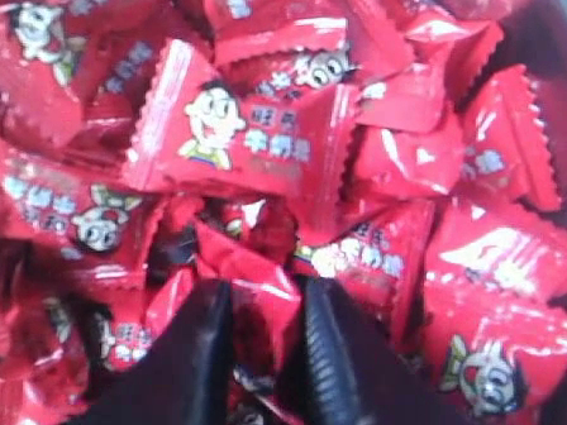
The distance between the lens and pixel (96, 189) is 12.0 cm.
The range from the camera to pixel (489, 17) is 12.6 cm.
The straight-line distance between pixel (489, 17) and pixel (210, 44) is 5.8 cm.
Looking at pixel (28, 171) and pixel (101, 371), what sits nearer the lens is pixel (28, 171).
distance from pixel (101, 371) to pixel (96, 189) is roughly 4.2 cm
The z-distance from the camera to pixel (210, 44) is 13.2 cm.
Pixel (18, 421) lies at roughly 11.9 cm from the camera.
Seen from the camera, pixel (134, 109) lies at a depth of 13.4 cm.
